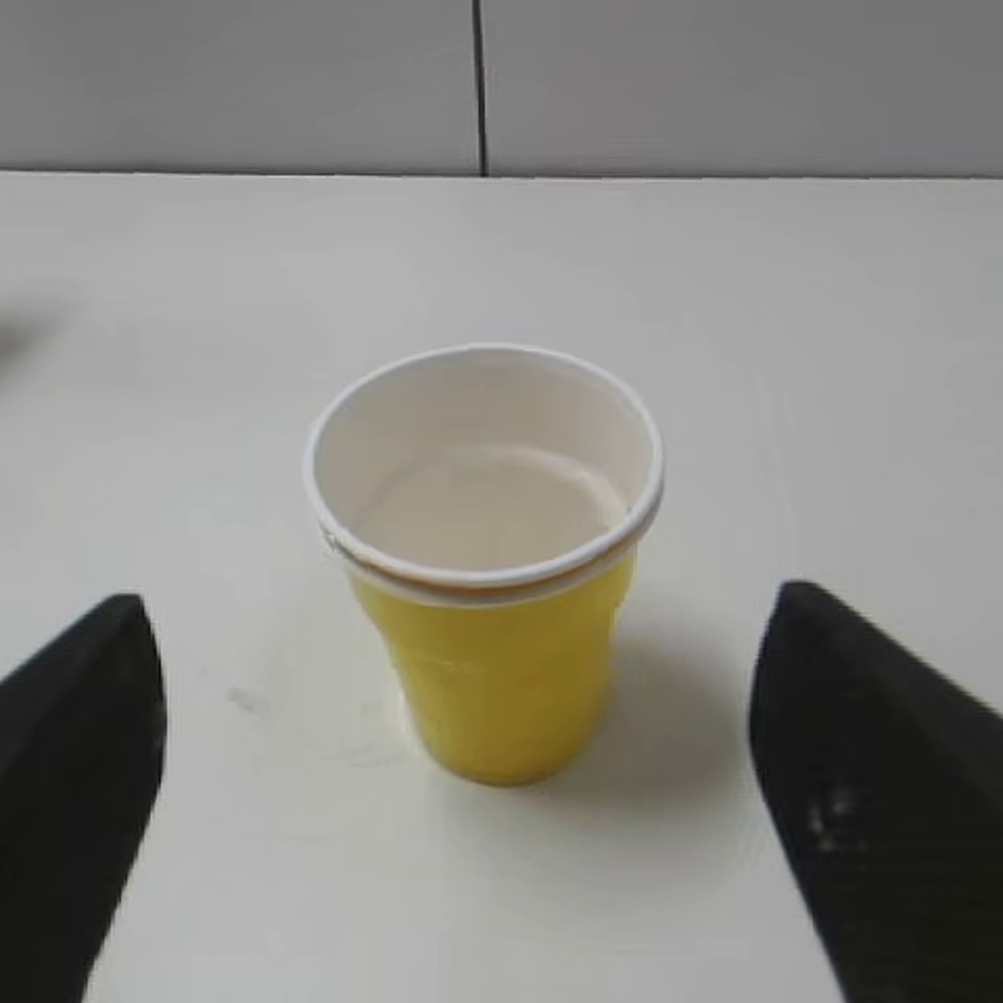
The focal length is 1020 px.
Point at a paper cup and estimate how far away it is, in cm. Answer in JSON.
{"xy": [483, 479], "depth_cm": 23.8}
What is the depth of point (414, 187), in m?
0.47
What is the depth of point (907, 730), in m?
0.09
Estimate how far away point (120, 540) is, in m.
0.30
